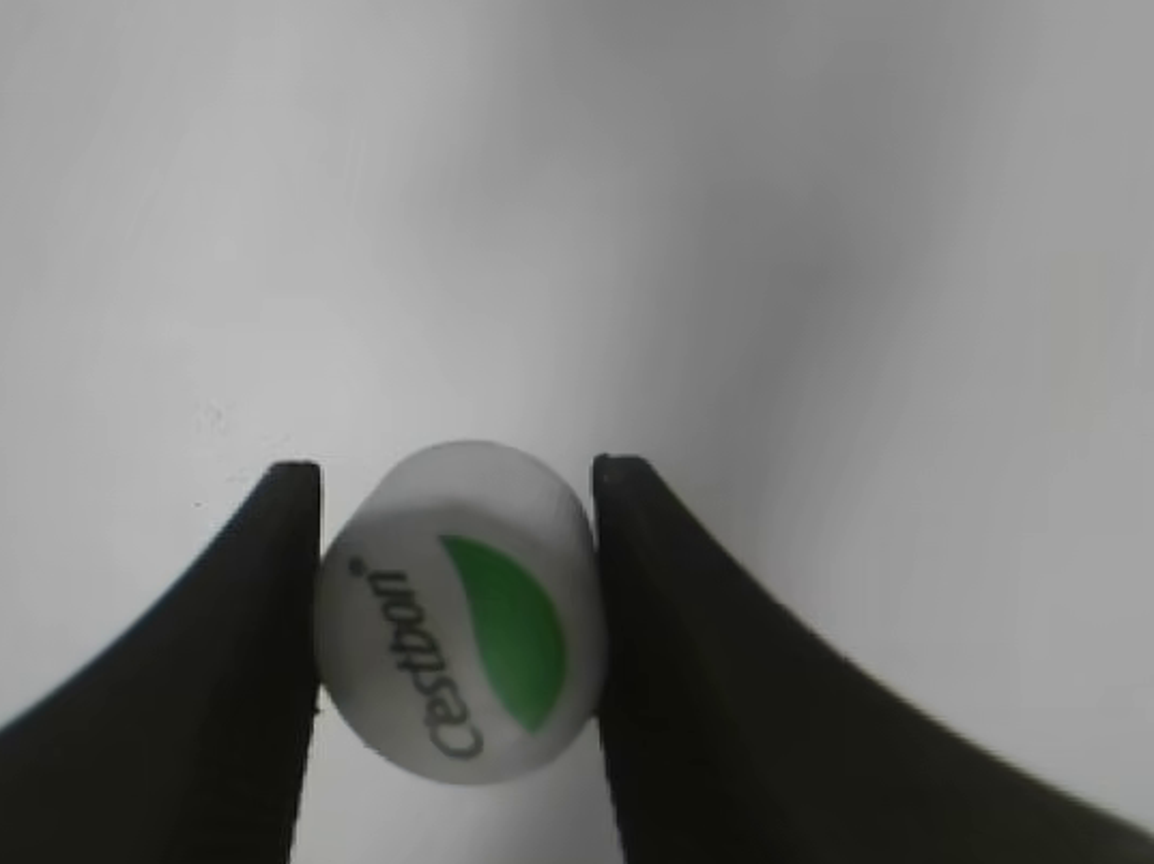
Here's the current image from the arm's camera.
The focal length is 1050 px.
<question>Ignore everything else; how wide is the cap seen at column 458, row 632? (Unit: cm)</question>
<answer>2.9 centimeters</answer>
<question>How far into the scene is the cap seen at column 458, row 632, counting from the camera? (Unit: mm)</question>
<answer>103 millimeters</answer>
